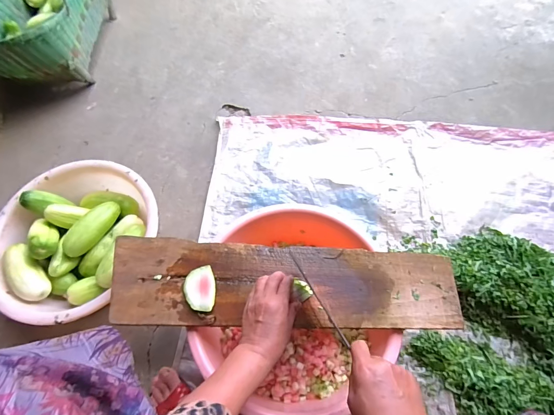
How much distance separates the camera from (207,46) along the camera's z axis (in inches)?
45.12

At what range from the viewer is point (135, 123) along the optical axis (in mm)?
992

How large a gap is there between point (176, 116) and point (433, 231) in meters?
0.812

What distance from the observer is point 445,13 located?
3.835ft

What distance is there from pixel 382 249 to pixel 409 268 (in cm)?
19.6

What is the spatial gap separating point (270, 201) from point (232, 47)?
65.6cm

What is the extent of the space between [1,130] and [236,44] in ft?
2.745

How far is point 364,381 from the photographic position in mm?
349

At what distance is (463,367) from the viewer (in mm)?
625

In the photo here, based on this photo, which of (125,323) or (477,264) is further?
(477,264)

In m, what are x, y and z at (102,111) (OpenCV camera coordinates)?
(-0.563, -0.310, 1.016)

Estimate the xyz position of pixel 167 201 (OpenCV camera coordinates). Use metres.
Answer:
(-0.298, -0.016, 0.858)

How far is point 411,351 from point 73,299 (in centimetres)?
73.2

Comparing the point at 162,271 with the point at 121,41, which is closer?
the point at 162,271

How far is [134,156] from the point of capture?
928 millimetres

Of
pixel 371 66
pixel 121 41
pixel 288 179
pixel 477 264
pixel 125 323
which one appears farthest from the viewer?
pixel 121 41

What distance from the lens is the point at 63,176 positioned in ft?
2.541

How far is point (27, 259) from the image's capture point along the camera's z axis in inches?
27.18

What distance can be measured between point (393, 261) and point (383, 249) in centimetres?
19.2

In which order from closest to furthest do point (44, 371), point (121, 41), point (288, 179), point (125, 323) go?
point (44, 371) < point (125, 323) < point (288, 179) < point (121, 41)

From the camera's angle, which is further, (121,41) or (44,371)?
(121,41)

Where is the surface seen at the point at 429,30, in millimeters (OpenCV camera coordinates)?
(557, -646, 1152)

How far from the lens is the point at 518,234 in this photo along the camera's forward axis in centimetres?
77.2
